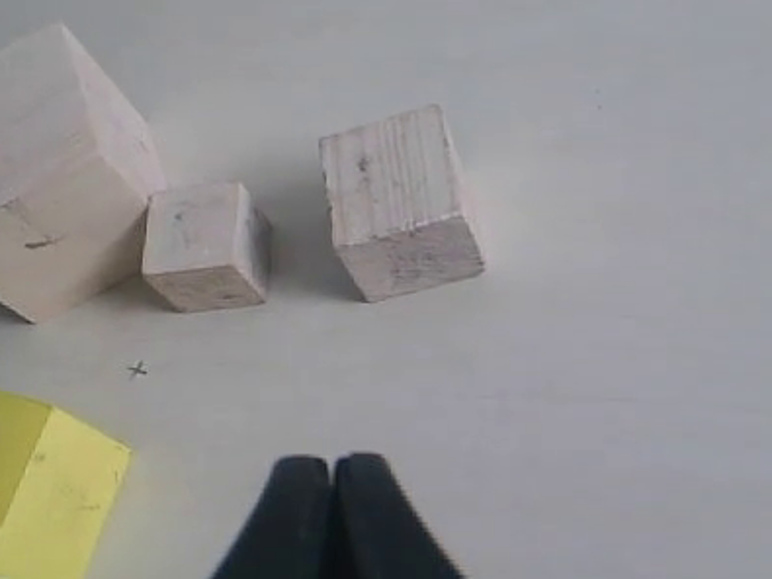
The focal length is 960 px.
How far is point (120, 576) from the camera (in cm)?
37.2
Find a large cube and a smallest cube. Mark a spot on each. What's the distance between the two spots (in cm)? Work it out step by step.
Large cube: pixel (34, 169), depth ≈ 37.2 cm
Smallest cube: pixel (208, 239), depth ≈ 38.0 cm
Difference across the image ≈ 7.1 cm
Depth difference = 38.0 − 37.2 = 0.8 cm
Total distance = √(difference across the image² + depth difference²) = √(7.1² + 0.8²) = 7.1 cm
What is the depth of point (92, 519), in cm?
37.5
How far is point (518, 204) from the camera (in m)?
0.385
